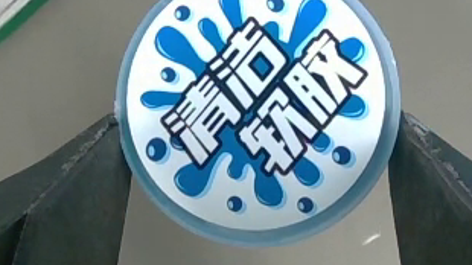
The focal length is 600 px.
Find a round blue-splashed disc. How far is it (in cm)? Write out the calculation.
Pixel: (282, 78)
Endpoints: (157, 203), (359, 2)
Size in pixels = sqrt((359 - 157)^2 + (203 - 2)^2) = 285 px
Real size ≈ 6.2 cm
Depth = focal length * real size / size in pixels = 600 * 6.2 / 285 = 13.1 cm
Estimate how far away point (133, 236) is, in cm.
29.0
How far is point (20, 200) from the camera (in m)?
0.092
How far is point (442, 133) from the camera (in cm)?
28.7
